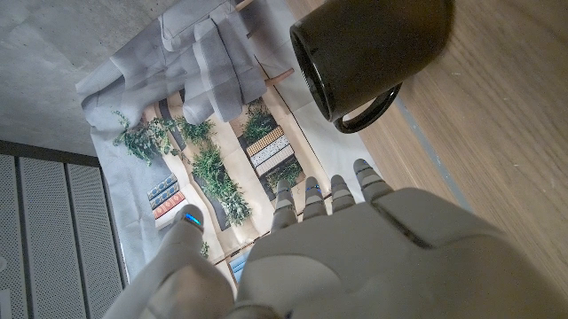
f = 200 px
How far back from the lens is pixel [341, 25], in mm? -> Somewhere near 153 mm.
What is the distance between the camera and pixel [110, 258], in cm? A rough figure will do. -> Looks like 130 cm.
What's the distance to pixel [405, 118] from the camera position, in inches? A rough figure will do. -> Estimated at 11 in.
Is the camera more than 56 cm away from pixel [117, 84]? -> yes
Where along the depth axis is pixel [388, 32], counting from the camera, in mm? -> Around 152 mm.
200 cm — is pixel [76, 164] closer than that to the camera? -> yes
